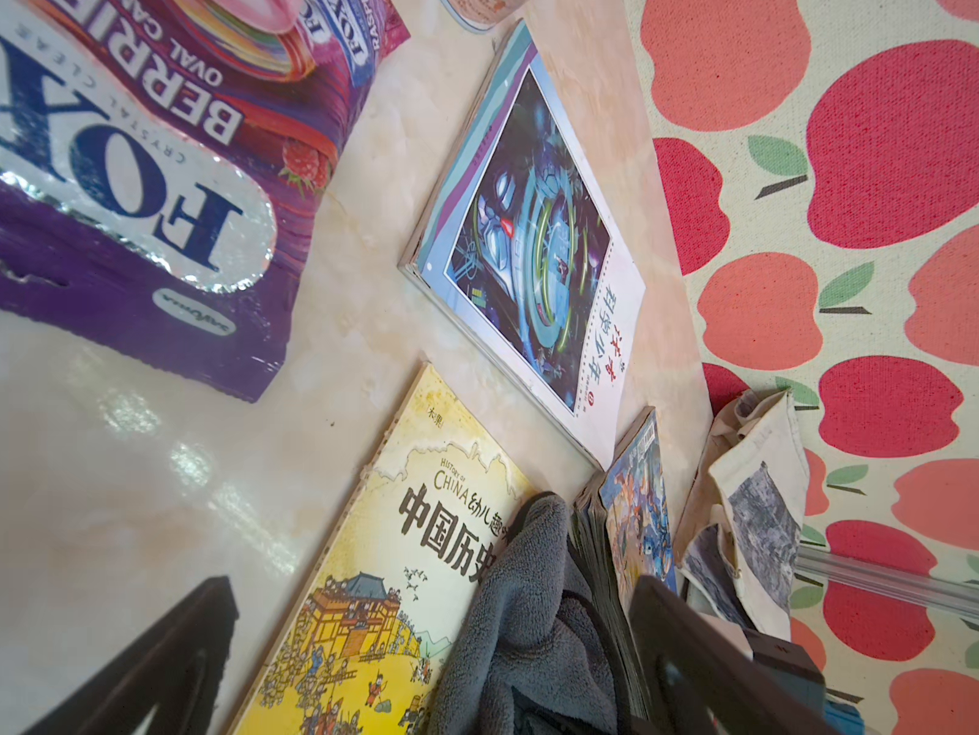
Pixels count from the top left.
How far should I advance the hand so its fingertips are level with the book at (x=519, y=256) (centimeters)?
20.1 centimeters

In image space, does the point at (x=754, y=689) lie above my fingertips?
no

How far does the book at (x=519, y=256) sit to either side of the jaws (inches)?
right: 2.2 inches

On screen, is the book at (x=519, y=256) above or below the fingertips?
above

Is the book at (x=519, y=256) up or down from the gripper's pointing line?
up

